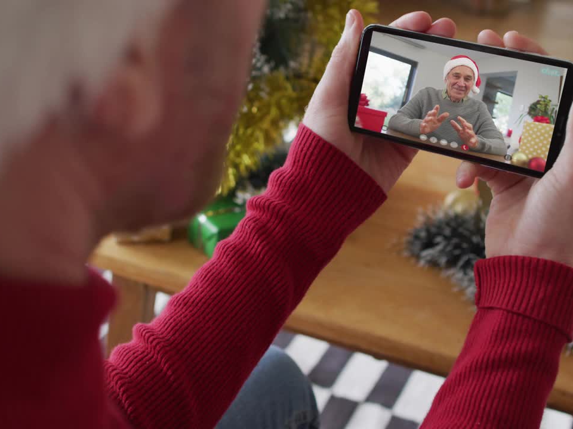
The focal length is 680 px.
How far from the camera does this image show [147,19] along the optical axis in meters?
0.25

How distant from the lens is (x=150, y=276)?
0.87m

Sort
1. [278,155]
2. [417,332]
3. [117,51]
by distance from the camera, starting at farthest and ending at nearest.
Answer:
[278,155] > [417,332] > [117,51]

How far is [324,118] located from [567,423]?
2.63ft

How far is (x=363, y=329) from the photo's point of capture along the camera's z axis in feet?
2.61

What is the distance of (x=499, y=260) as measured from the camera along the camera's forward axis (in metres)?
0.64

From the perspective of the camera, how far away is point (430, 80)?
658 millimetres

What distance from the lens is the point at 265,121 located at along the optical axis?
90 cm

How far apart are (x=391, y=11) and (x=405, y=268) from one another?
1.88 meters

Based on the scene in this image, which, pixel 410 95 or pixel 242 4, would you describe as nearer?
pixel 242 4

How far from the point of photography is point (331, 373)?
1262mm

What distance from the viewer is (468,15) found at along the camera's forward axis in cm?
266

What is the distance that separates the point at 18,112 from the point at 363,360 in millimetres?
1133

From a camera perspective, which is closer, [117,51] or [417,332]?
[117,51]

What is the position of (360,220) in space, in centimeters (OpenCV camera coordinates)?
(7, 1, 69)

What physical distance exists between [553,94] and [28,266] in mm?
492

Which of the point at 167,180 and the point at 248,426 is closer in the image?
the point at 167,180

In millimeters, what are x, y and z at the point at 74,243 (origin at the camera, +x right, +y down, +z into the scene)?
(-90, 13, 285)

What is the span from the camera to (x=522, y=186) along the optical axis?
0.69 m

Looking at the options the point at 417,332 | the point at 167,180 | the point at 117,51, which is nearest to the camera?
the point at 117,51

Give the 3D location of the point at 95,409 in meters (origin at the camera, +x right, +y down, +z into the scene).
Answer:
(-0.10, 0.10, 0.34)

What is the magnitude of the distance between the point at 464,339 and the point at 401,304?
86 mm

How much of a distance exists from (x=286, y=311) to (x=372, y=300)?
0.74 feet
